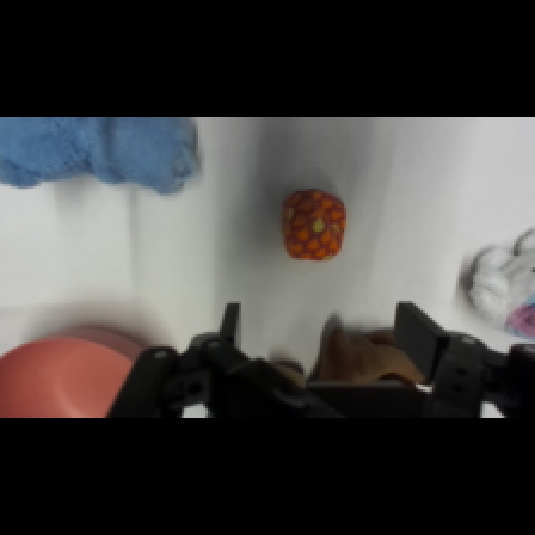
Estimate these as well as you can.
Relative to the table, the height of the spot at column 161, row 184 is 39 mm.
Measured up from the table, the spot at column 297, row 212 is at 52 mm.
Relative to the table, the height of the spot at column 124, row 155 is 49 mm.
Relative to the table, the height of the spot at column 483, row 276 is 20 mm.
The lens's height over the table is 302 mm.
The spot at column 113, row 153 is 49 mm above the table.
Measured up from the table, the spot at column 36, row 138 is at 66 mm.
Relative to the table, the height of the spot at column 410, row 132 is 0 mm.
